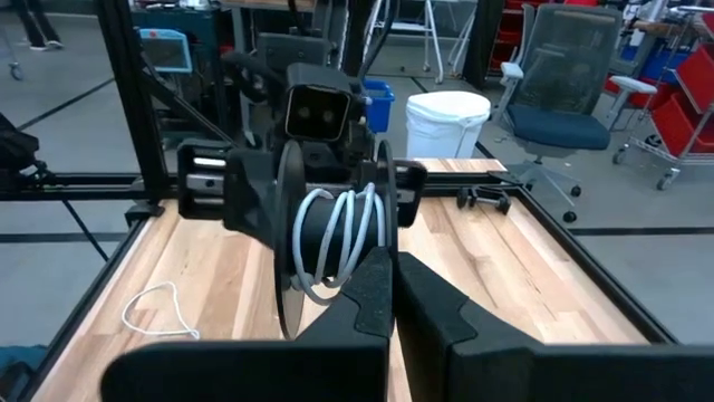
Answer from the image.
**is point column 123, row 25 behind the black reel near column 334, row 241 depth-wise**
yep

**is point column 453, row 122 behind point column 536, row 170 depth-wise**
nope

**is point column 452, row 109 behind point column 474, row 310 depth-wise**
yep

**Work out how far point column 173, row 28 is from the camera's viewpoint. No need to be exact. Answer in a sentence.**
In camera coordinates, point column 173, row 28 has a depth of 7 feet.

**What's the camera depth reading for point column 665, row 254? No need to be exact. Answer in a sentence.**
The photo places point column 665, row 254 at a depth of 6 feet.

